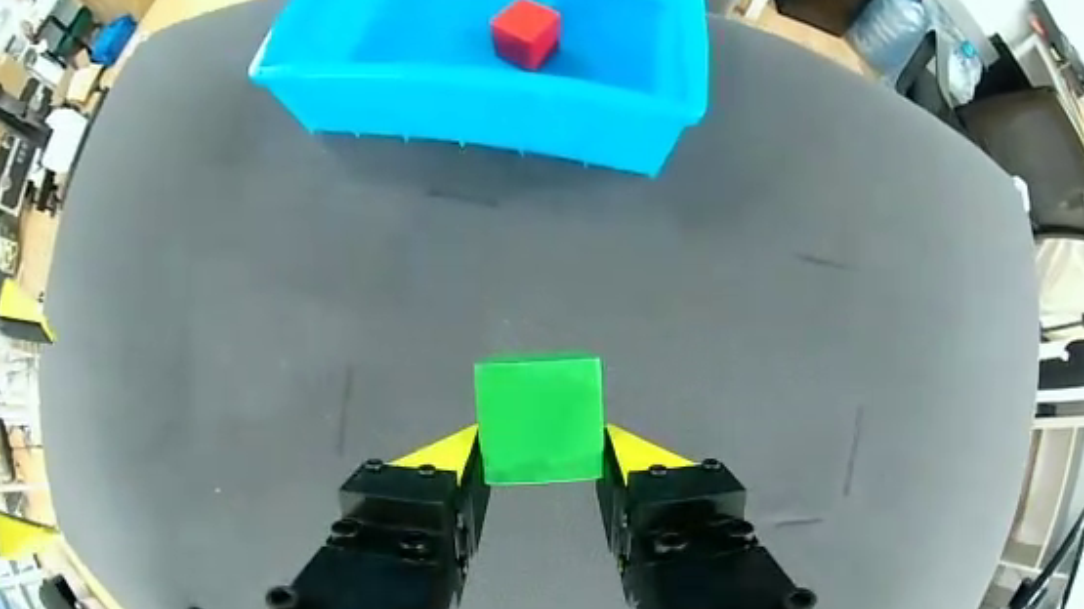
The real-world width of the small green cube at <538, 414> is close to 1.3 inches.
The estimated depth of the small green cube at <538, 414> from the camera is 4.0 inches.
